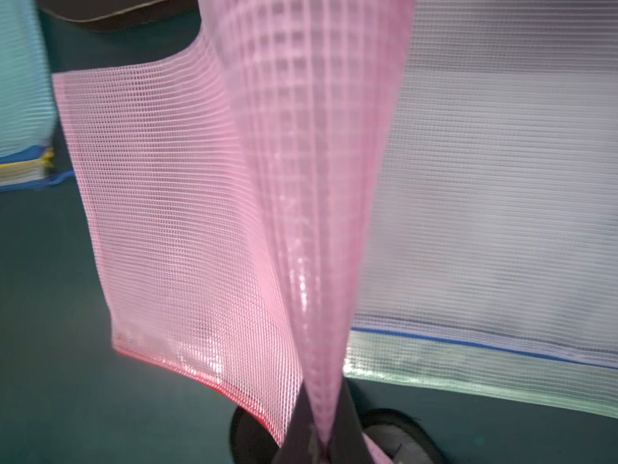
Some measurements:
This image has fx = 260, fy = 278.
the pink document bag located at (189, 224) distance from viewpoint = 22.8cm
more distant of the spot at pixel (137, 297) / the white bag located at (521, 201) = the spot at pixel (137, 297)
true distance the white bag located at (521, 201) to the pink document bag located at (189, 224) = 26.7cm
